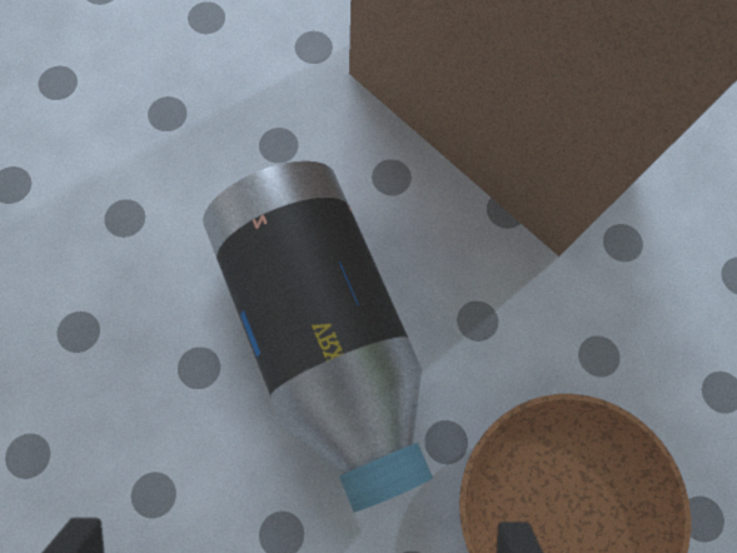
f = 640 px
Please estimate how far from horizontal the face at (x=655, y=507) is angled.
About 47°
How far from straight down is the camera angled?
About 18°
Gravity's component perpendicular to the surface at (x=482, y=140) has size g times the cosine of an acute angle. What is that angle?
About 90°
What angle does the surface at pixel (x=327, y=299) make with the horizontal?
About 6°
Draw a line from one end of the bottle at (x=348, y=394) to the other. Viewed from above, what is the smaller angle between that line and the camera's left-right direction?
About 67°
